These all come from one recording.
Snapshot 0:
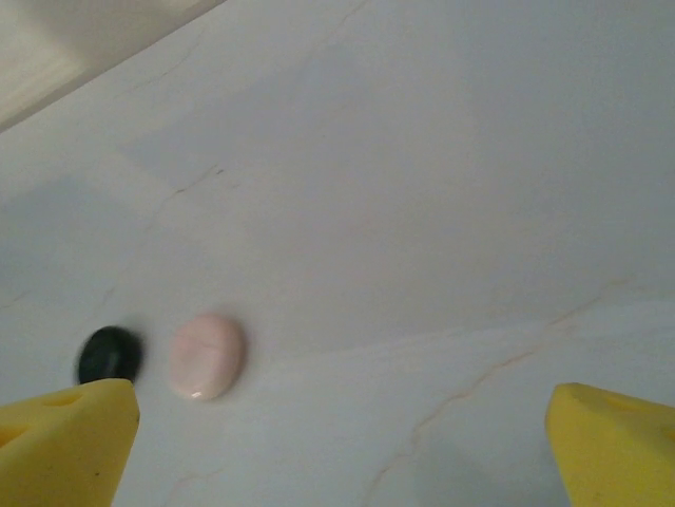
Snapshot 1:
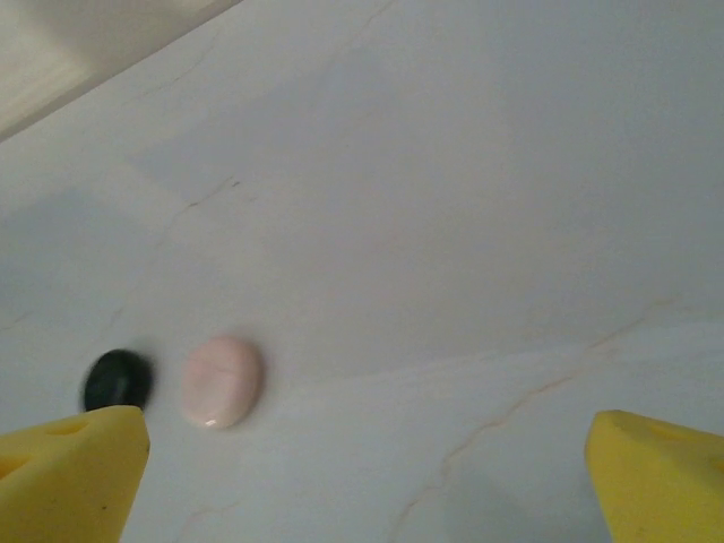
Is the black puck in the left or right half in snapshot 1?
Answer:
left
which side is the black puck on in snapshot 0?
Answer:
left
